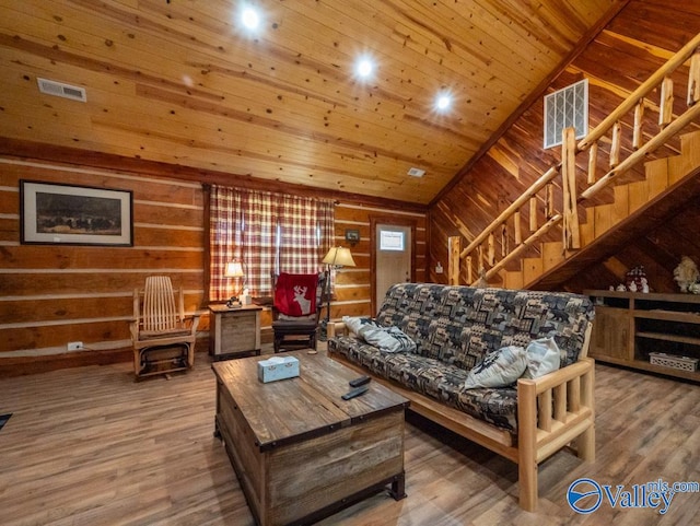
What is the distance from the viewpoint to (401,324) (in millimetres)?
2992

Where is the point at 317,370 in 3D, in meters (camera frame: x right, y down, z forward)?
(-0.20, 0.67, 2.07)

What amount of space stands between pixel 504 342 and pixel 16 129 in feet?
15.5

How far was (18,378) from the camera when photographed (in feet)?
10.5

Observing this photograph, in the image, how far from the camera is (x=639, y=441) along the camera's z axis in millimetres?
2145

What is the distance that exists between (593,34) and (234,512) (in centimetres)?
601

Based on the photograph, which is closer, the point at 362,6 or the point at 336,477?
the point at 336,477

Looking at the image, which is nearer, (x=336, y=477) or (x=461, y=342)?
(x=336, y=477)

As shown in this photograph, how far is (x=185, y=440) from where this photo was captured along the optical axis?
2164 millimetres

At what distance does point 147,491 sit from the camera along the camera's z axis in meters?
1.69

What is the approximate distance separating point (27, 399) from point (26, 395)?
127 millimetres

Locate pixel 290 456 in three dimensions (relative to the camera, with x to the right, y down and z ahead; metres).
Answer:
(-0.24, 0.78, 1.34)

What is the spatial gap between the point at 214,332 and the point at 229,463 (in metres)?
2.07

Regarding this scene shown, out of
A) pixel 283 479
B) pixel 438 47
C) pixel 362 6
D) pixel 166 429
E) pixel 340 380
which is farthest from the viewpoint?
pixel 438 47

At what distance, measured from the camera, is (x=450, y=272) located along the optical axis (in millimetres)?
4188

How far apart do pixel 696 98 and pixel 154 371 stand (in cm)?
518

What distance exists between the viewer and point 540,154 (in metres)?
4.71

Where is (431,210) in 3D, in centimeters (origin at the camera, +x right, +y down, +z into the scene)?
(155, -100, 629)

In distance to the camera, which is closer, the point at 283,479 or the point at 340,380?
the point at 283,479

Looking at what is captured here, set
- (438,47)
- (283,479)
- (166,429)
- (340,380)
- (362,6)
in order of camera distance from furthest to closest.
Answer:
1. (438,47)
2. (362,6)
3. (166,429)
4. (340,380)
5. (283,479)

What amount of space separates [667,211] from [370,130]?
11.0 ft

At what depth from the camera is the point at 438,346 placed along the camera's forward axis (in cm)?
259

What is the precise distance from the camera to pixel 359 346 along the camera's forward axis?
2738 millimetres
